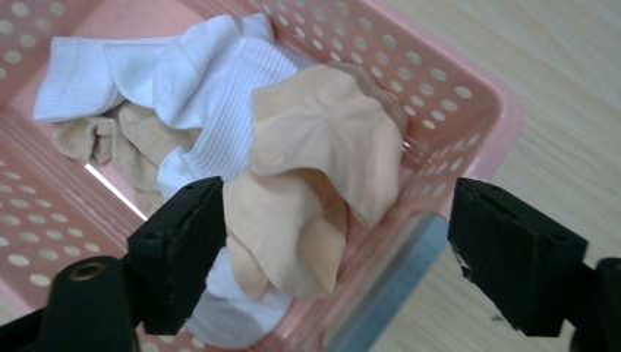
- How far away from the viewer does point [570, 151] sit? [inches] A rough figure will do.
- Roughly 9 in.
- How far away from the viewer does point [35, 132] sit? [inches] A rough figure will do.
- Roughly 9 in.
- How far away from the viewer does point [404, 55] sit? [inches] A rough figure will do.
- Roughly 6 in.
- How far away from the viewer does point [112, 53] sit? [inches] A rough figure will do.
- Roughly 8 in.
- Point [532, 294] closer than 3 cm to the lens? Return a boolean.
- False
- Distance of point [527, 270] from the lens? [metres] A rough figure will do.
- Roughly 0.07 m.
